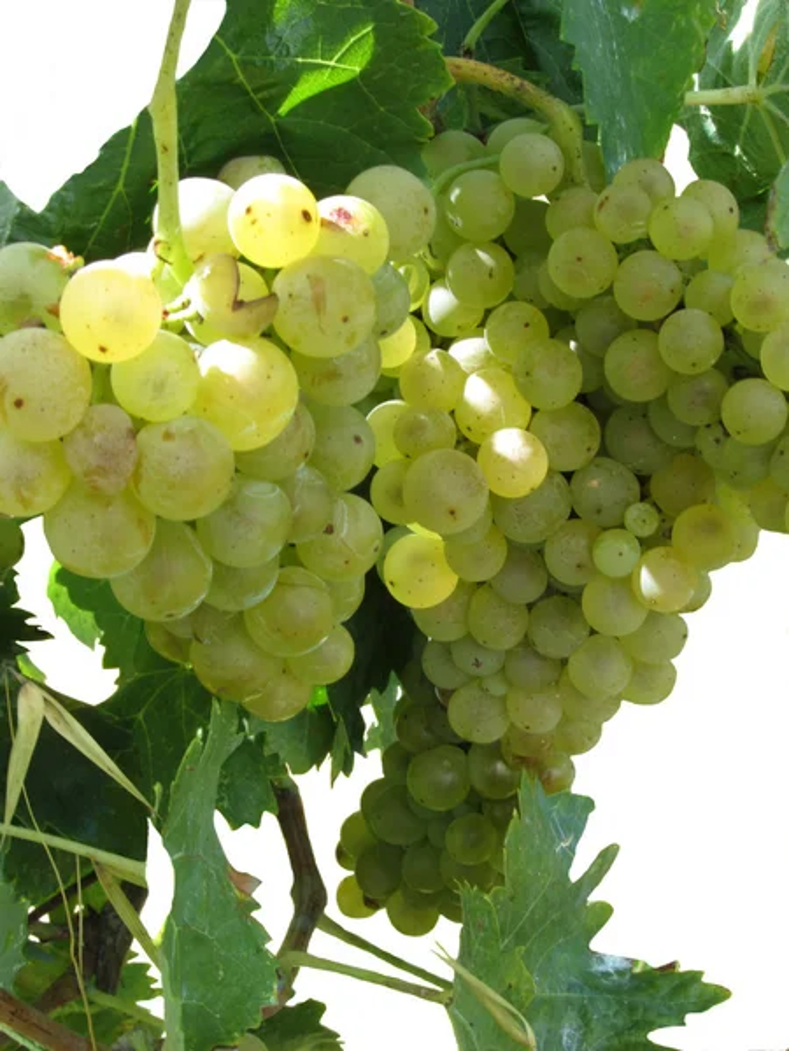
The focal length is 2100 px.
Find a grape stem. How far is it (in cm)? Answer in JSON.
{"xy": [365, 976], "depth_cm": 39.5}
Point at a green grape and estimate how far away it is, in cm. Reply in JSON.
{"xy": [99, 531], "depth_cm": 33.0}
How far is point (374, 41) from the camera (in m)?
0.38
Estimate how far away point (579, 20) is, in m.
0.39
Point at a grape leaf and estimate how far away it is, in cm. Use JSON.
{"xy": [558, 946], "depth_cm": 39.9}
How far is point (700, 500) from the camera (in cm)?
40.6
